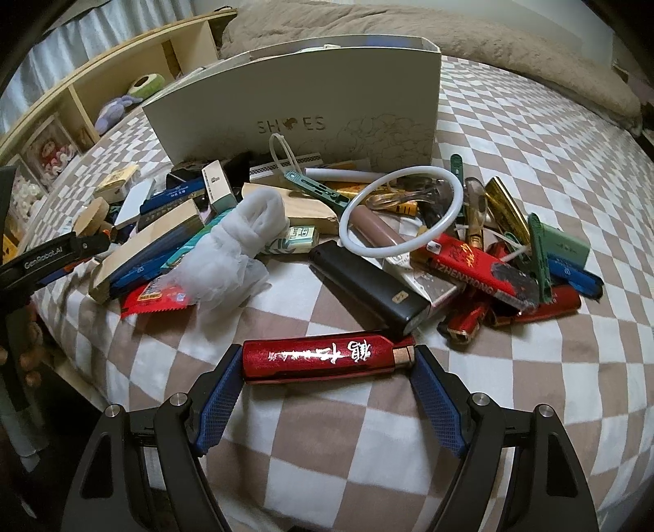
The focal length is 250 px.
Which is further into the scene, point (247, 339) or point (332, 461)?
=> Point (247, 339) is the more distant one.
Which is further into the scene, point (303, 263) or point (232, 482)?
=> Point (303, 263) is the more distant one.
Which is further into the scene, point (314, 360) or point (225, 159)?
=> Point (225, 159) is the more distant one.
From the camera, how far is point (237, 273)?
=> Approximately 123 mm.
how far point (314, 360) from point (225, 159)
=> It comes to 230 mm.
